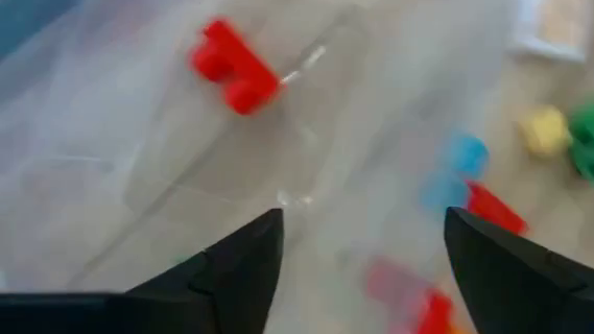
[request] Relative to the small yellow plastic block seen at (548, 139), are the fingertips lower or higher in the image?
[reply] lower
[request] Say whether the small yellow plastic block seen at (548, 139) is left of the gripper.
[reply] no
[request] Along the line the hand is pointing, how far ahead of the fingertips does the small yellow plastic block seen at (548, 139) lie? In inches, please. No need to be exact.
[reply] 8 in
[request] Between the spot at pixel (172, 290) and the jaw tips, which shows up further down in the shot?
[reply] the spot at pixel (172, 290)
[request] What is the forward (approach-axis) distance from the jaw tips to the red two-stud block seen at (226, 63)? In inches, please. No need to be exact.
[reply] 6 in
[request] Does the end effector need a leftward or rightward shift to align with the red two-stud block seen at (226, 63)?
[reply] left
